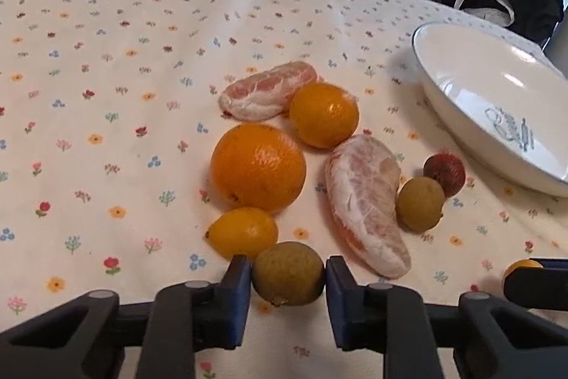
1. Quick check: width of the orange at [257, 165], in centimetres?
4.3 centimetres
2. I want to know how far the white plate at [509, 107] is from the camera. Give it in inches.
14.0 inches
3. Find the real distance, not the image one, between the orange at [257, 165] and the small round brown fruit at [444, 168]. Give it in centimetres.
11.4 centimetres
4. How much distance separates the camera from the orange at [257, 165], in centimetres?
18.8 centimetres
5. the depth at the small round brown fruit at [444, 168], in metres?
0.241 metres
